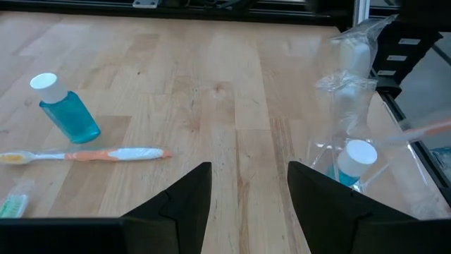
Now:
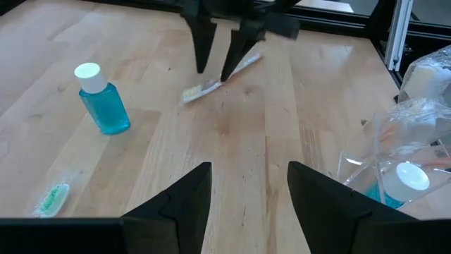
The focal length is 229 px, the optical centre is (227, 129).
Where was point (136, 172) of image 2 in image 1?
[107, 177]
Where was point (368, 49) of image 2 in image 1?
[335, 36]
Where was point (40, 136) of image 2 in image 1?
[7, 152]
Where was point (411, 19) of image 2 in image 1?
[375, 4]
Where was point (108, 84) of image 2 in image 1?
[69, 92]
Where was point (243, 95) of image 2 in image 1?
[213, 92]
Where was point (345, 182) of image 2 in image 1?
[312, 165]
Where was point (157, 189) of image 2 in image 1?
[129, 191]
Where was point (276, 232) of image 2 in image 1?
[248, 221]
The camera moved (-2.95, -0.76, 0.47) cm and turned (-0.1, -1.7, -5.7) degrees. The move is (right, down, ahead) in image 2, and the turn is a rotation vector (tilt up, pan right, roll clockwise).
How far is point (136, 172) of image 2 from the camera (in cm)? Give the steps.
Same point in image 1: (107, 177)
Lens distortion: small
Corrected for the turn = (107, 177) rotated by (0.1, 1.7, 5.7) degrees = (111, 164)
Parallax in x = 111 - 136 = -25 px
Pixels from centre = 111 - 227 = -116 px
Depth = (focal length * move right - pixels from centre * move ahead) / parallax = (229 * (-2.95) - (-116) * 0.47) / (-25) = (-675.55 - (-54.52)) / (-25) = -621.03 / (-25) = 24.8 cm
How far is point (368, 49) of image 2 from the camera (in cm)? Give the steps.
Same point in image 1: (335, 36)
Lens distortion: small
Corrected for the turn = (335, 36) rotated by (0.1, 1.7, 5.7) degrees = (352, 46)
Parallax in x = 352 - 368 = -16 px
Pixels from centre = 352 - 227 = 125 px
Depth = (focal length * move right - pixels from centre * move ahead) / parallax = (229 * (-2.95) - 125 * 0.47) / (-16) = (-675.55 - 58.75) / (-16) = -734.3 / (-16) = 45.9 cm
